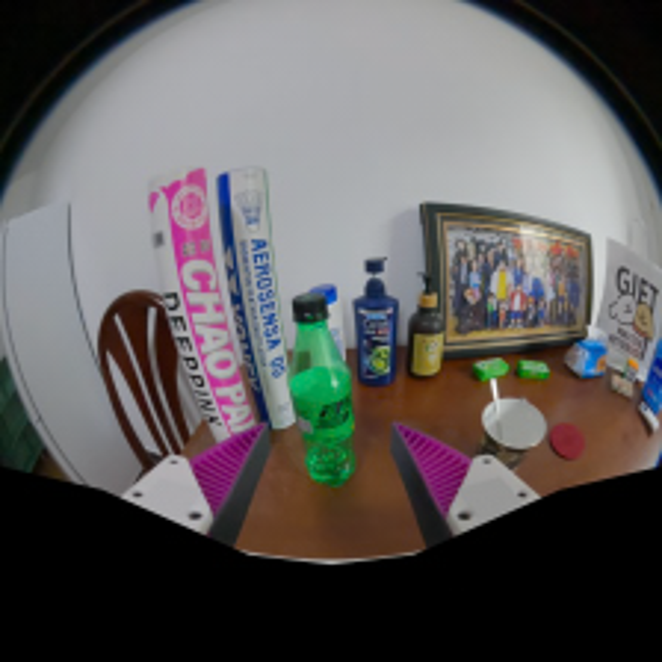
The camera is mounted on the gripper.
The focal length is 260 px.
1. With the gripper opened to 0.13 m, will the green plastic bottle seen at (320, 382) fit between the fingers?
Yep
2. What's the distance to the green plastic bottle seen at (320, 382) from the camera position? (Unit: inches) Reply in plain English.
From the lens, the green plastic bottle seen at (320, 382) is about 9.1 in away.
